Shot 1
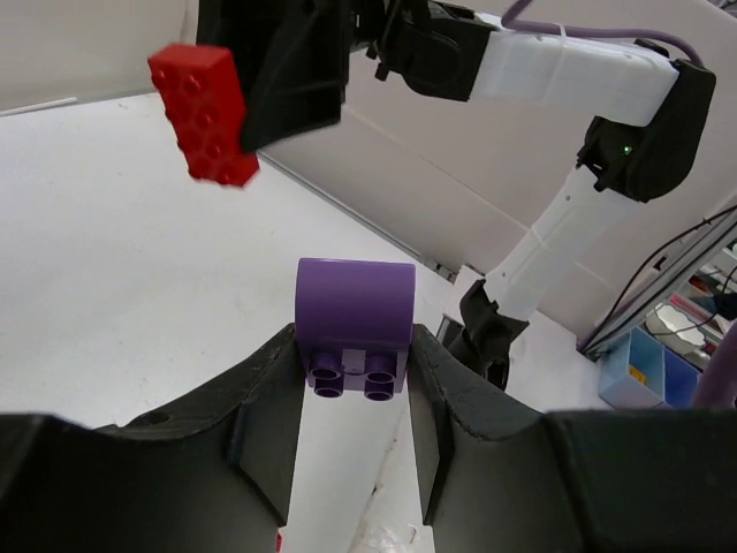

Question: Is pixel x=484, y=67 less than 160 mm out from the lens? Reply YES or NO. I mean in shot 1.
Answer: NO

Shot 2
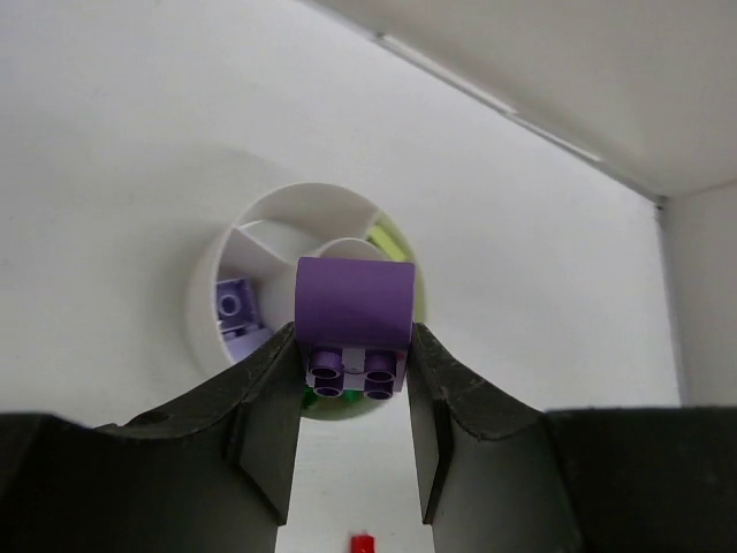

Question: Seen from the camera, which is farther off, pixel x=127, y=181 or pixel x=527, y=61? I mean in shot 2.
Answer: pixel x=527, y=61

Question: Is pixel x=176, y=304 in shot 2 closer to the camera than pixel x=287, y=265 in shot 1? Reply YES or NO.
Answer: YES

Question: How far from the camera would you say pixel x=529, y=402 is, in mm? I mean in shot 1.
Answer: 687 mm

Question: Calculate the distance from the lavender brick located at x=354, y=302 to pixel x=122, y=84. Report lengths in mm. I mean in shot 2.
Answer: 305 mm

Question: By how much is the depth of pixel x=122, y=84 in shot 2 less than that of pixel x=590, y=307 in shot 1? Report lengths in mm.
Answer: 540 mm

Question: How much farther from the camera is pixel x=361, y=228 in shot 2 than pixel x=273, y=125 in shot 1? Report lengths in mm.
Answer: 78 mm

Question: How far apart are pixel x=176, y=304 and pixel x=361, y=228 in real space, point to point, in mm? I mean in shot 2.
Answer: 139 mm

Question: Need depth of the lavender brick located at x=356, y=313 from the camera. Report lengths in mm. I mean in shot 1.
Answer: 120 mm

